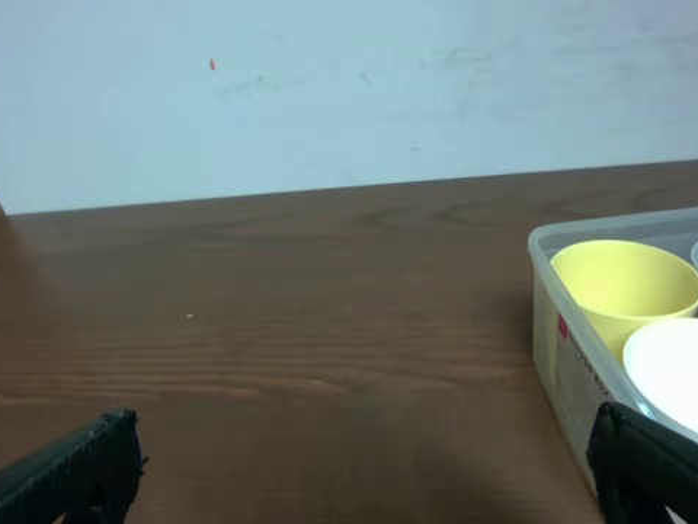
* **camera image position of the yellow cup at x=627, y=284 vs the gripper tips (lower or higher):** higher
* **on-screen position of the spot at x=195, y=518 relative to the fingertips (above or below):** below
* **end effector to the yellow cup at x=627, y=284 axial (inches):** 6.9
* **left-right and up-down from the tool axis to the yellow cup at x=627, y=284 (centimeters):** 16.3 to the right, 6.2 down
